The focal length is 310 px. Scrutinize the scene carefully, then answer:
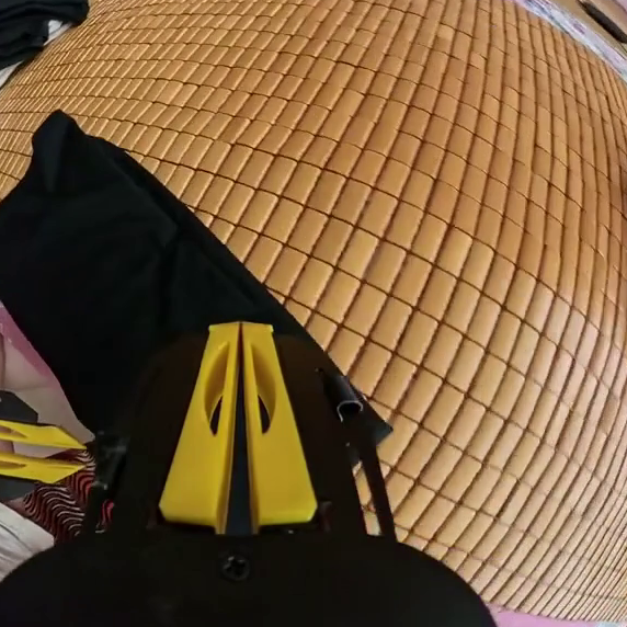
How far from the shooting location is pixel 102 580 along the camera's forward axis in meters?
0.031

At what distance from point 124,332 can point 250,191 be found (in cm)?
15.7

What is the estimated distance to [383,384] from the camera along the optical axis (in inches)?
8.21

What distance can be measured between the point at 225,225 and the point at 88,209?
0.499ft

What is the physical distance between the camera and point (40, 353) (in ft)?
0.734

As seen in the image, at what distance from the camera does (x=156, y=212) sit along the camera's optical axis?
0.234m

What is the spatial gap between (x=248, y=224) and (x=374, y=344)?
130 millimetres

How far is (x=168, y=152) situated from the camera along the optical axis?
9.67 inches

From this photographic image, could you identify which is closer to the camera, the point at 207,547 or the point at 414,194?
the point at 207,547

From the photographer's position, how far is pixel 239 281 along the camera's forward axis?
0.723 ft

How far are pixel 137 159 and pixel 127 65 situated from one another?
188 mm

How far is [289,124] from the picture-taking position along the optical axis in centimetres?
24.6

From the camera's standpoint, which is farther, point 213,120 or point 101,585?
point 213,120

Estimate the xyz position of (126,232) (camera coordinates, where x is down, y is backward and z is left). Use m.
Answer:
(-0.074, -0.233, 0.162)

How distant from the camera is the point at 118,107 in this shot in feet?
0.864

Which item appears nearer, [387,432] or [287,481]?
[287,481]

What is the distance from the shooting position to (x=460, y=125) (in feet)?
0.783

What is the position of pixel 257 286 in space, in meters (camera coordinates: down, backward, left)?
(-0.020, -0.219, 0.040)

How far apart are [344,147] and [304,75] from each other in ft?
0.341

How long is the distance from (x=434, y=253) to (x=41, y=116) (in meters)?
0.529

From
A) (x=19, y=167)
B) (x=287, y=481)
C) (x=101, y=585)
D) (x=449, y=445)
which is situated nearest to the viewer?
(x=101, y=585)

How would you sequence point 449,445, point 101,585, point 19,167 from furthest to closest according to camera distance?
point 19,167
point 449,445
point 101,585

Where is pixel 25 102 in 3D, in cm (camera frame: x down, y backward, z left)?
(-37.0, -28.7, 44.5)
